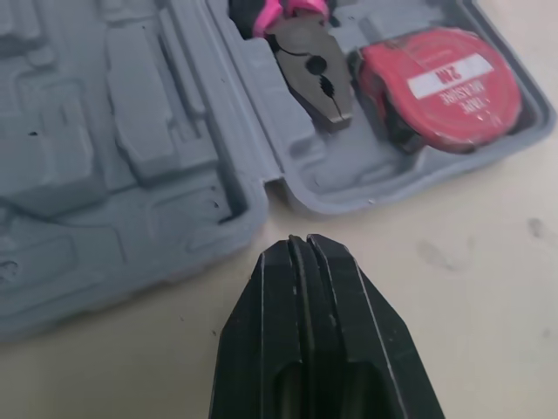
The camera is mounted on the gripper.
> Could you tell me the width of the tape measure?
~5.4 cm
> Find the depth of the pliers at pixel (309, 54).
~14.5 cm
